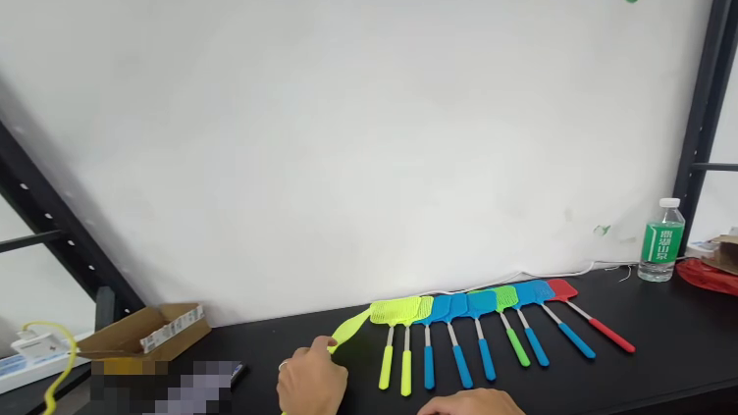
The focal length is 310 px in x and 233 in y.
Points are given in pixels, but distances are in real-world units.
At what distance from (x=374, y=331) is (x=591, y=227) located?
1.804 feet

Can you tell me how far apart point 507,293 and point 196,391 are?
1.753 ft

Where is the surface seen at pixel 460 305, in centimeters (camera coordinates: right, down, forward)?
(17.4, 25.4, 56.6)

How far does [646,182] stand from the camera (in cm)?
56.0

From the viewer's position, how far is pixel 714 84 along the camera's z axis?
473mm

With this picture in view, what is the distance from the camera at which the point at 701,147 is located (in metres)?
0.510

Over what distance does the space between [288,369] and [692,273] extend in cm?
74.5

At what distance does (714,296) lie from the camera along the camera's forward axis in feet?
1.325

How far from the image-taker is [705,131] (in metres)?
0.500

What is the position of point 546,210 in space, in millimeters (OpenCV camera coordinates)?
(374, 2, 604)

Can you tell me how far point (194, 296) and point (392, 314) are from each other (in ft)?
1.343

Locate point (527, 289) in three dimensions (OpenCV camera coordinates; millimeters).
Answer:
(327, 226, 574)

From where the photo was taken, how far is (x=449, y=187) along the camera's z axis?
625 millimetres

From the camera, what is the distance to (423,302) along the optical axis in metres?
0.609

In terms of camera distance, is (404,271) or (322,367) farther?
(404,271)

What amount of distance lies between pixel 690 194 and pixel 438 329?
669mm

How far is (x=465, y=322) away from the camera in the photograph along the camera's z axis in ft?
1.642

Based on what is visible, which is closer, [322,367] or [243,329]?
[322,367]

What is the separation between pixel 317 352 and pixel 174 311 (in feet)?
1.453

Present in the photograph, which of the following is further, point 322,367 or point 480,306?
point 480,306

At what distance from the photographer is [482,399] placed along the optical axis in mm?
268
